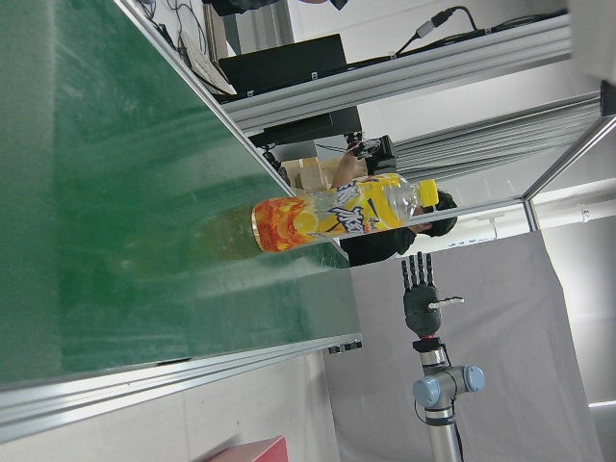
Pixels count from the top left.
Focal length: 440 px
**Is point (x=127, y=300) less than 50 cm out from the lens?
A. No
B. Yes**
B

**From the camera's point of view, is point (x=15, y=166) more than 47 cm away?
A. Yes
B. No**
B

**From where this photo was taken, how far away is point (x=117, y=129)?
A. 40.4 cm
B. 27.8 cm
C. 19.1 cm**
B

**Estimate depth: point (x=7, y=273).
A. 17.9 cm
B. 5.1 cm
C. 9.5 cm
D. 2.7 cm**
A

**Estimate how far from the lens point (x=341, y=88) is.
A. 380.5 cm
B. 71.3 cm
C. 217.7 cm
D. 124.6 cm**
B

